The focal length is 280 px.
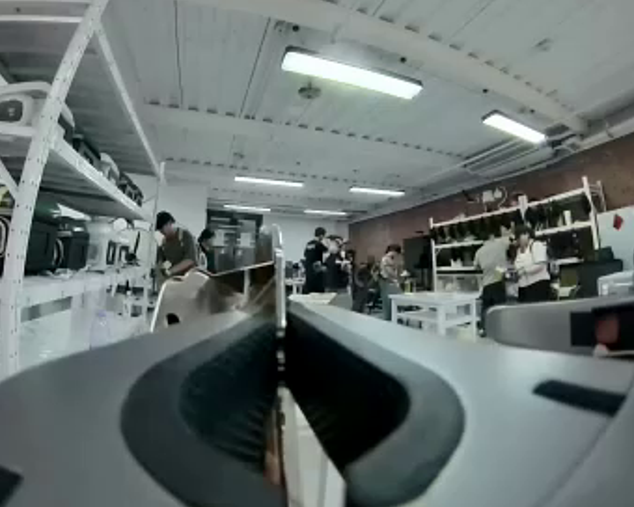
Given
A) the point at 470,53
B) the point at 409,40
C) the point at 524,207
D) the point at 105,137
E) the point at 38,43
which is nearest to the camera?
the point at 38,43

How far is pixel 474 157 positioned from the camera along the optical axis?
4151 millimetres

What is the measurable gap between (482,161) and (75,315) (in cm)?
546.0

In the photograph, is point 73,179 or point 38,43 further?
point 73,179

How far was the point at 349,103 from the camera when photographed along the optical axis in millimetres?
2725

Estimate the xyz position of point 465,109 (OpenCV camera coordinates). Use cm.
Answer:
(177.6, -155.7, 281.4)

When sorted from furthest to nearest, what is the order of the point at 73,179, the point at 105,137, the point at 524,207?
the point at 524,207 → the point at 105,137 → the point at 73,179

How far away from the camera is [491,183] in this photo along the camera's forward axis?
442.1cm

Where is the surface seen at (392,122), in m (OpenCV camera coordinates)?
(0.964, -1.550, 3.145)

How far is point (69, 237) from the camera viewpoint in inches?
36.65

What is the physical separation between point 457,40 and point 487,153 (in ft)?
8.843

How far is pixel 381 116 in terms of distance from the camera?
3.021 meters

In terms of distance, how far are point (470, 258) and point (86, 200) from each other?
515.2 centimetres

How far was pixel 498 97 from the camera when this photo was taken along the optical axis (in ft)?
8.332

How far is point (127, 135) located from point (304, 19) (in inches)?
52.42

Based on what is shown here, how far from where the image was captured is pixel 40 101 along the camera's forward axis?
53.5 centimetres

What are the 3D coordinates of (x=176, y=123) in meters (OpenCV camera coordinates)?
(-1.649, -1.457, 2.773)

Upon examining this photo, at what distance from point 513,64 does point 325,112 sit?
6.635ft

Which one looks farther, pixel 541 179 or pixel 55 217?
pixel 541 179

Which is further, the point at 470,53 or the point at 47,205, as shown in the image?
the point at 470,53

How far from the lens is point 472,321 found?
9.361 feet

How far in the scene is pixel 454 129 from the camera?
10.939 ft

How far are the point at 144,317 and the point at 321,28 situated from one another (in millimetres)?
2521
